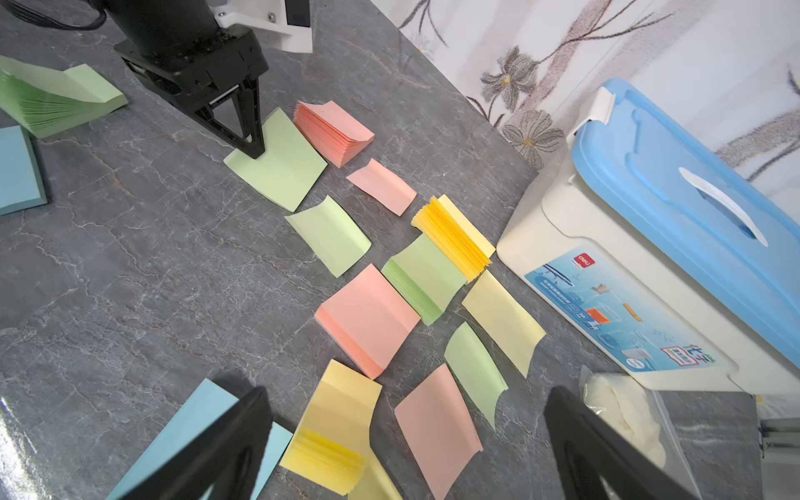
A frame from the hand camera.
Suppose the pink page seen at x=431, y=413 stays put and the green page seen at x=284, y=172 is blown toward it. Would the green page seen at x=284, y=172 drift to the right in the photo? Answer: yes
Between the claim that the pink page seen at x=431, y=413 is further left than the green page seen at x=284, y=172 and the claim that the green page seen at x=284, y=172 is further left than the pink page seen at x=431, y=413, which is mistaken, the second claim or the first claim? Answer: the first claim
